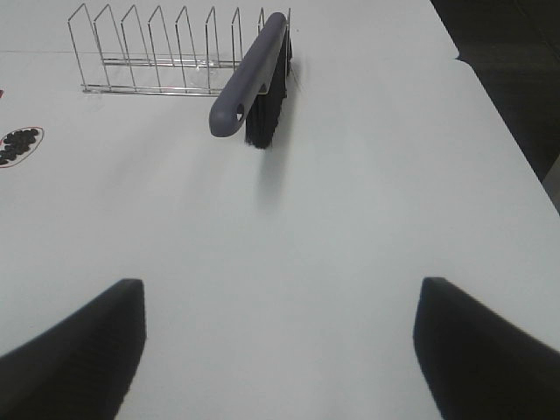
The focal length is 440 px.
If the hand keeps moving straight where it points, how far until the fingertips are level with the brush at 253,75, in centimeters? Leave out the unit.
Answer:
36.6
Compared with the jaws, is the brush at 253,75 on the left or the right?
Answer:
left
